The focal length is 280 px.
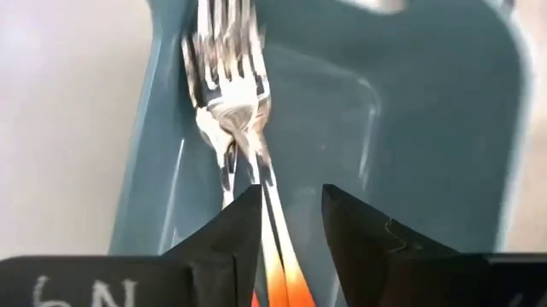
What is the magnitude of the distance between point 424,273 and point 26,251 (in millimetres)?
175

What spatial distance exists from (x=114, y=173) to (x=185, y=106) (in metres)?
0.053

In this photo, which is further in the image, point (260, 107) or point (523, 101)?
point (260, 107)

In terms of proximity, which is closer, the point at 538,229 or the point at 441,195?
the point at 441,195

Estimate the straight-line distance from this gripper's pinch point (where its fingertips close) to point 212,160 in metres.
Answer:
0.064

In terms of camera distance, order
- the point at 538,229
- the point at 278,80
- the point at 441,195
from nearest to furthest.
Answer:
the point at 441,195 → the point at 278,80 → the point at 538,229

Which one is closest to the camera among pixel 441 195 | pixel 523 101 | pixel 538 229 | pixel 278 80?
pixel 523 101

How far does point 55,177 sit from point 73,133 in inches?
0.95

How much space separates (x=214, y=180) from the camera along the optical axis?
15.5 cm

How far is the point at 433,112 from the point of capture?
13.4cm

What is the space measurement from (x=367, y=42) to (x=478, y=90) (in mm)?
51

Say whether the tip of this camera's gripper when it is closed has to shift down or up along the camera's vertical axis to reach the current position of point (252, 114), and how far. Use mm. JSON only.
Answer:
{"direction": "up", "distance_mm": 36}

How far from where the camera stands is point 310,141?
169 mm

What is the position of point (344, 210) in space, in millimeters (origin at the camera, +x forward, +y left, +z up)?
(84, -22, -18)

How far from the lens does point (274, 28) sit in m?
0.141

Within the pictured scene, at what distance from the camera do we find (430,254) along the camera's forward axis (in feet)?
0.192

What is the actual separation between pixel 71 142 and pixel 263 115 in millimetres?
100

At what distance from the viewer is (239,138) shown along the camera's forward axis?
0.450ft

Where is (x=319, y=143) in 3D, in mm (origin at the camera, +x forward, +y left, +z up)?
(171, -29, 4)

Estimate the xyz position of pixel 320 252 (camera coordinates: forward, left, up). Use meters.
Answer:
(0.174, -0.031, -0.064)

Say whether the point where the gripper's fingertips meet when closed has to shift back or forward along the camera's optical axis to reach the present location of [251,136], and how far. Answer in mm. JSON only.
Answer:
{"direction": "forward", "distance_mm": 30}

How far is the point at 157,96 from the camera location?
110 millimetres

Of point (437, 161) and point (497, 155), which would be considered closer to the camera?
point (497, 155)

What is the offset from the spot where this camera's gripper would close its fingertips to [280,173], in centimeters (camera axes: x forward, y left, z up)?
(5.7, 0.5, 0.5)

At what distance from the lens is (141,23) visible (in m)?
0.149

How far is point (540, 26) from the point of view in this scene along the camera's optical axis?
0.236 metres
